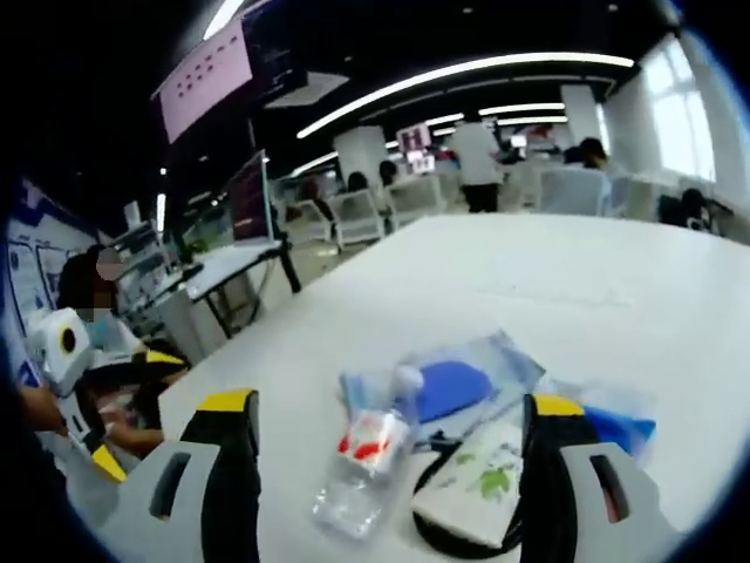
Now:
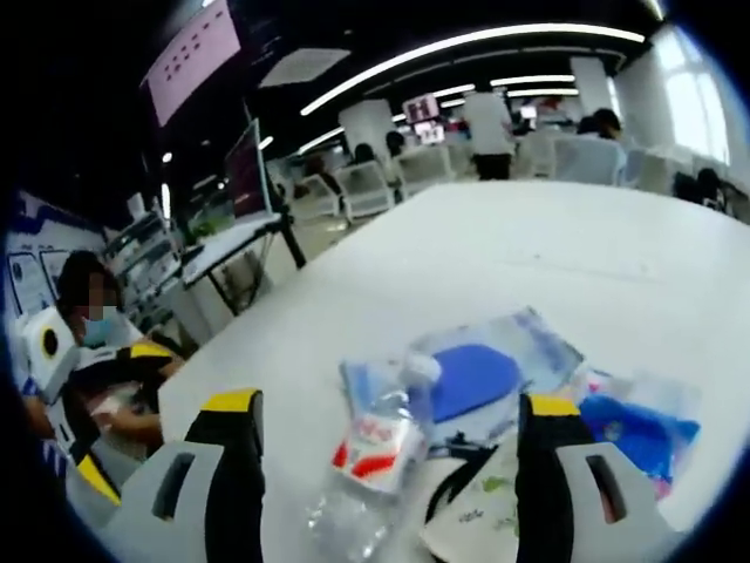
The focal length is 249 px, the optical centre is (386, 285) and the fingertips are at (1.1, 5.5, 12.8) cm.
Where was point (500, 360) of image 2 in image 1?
[474, 374]
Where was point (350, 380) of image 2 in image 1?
[349, 389]
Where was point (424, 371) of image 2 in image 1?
[411, 381]
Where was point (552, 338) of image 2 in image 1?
[520, 356]
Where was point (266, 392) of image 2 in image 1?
[262, 394]
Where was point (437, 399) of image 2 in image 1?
[421, 403]
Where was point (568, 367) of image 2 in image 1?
[532, 379]
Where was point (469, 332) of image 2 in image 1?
[449, 350]
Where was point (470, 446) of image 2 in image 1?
[448, 441]
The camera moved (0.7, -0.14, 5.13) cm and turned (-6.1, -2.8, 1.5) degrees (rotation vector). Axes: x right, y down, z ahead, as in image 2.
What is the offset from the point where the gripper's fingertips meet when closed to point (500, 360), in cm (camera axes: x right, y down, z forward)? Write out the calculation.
Match in image 1: (474, 374)
Lens distortion: significant, but it mostly cancels in the depth
Corrected for the turn = (474, 374) rotated by (6.1, 2.8, -1.5) degrees = (487, 344)
Shift in y = 344 - 360 = -16 px
Pixels from centre = 344 - 285 = 59 px
Depth = (focal length * move down - pixels from centre * move ahead) / shift = (249 * (-0.14) - 59 * 5.13) / (-16) = (-34.86 - 302.67) / (-16) = -337.53 / (-16) = 21.1 cm
Right of the camera: about 10.8 cm
Down from the camera: about 7.1 cm
From the fingertips = (right, down, depth) - fingertips = (10.8, 7.1, 21.1) - (1.1, 5.5, 12.8) = (9.7, 1.6, 8.3) cm
If I closed now, would that point be between the fingertips? no
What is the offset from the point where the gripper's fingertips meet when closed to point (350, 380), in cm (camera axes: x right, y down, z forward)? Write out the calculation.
Match in image 1: (349, 389)
Lens distortion: too large to triangulate
Depth: about 22.3 cm
Right of the camera: about -3.4 cm
Down from the camera: about 9.0 cm
From the fingertips = (right, down, depth) - fingertips = (-3.4, 9.0, 22.3) - (1.1, 5.5, 12.8) = (-4.5, 3.5, 9.5) cm
If I closed now, would that point be between the fingertips? no
